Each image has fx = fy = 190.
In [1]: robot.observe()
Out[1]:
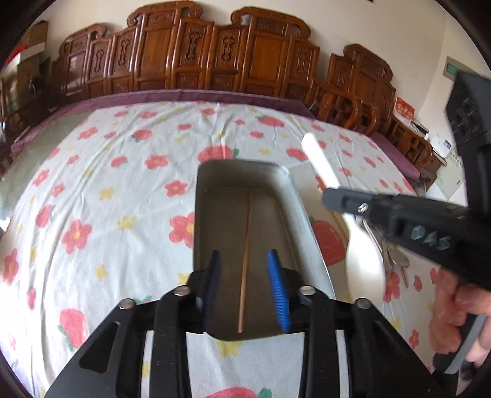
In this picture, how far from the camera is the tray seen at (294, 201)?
Approx. 229 millimeters.

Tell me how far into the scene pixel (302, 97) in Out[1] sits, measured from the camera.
Approx. 1063 millimeters.

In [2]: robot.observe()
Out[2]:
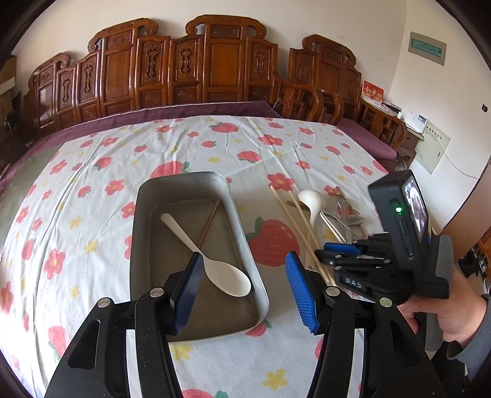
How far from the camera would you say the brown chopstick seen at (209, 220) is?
Approx. 264 millimeters.

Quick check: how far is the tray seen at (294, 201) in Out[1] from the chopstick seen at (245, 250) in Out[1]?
Approx. 84 millimeters.

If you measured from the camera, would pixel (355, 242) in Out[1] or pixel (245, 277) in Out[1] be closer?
Pixel (355, 242) in Out[1].

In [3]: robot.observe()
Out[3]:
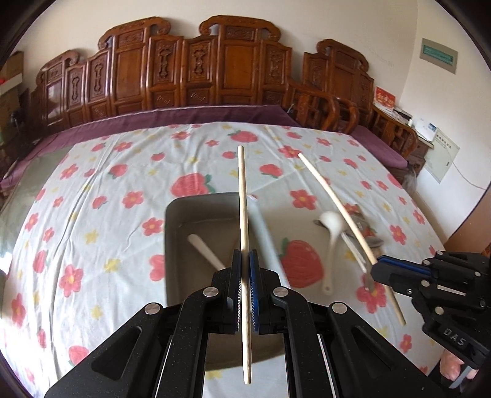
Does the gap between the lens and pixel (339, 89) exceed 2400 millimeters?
No.

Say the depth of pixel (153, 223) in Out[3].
Approx. 272 millimeters.

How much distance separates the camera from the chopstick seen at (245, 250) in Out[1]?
Approx. 220 millimeters.

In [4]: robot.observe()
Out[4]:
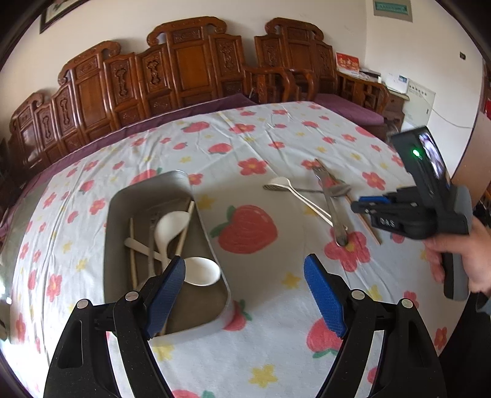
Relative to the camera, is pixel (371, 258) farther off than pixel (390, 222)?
Yes.

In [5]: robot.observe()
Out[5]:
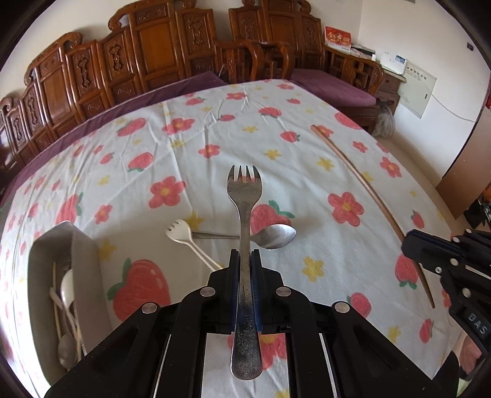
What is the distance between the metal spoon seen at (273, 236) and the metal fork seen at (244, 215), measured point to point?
Approx. 67 millimeters.

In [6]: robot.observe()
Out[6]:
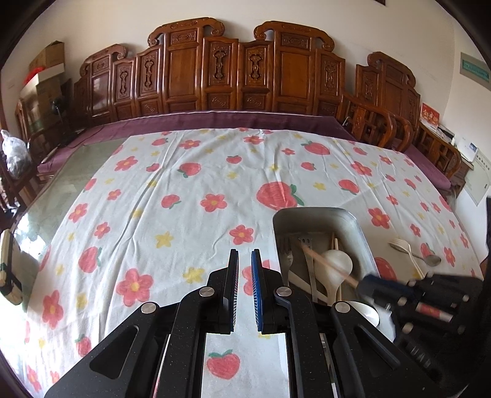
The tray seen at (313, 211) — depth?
Approx. 243 millimeters.

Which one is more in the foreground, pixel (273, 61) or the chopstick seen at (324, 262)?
The chopstick seen at (324, 262).

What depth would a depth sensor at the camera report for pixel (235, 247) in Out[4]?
Approx. 227 millimeters.

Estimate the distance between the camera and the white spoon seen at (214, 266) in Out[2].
Approx. 206 millimeters.

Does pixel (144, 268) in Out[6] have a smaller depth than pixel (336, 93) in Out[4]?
Yes.

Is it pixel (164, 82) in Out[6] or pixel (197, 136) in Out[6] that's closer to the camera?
Pixel (197, 136) in Out[6].

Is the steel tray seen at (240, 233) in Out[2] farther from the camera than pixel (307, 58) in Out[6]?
No.

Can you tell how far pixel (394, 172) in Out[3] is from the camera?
Approx. 913 millimeters.

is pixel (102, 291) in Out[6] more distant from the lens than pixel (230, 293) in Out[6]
Yes.

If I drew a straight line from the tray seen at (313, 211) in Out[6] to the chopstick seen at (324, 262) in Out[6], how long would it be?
Approx. 71 millimeters.

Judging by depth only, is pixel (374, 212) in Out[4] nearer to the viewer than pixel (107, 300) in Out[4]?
No.

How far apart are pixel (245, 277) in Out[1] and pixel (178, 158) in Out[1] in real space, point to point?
Approx. 232 millimeters.

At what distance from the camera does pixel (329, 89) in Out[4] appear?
Approx. 1218 millimeters.

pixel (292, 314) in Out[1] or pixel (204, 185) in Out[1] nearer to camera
Pixel (292, 314) in Out[1].

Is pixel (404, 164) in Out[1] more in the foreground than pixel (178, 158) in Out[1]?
No.

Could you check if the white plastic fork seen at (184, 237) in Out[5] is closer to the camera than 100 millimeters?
No.

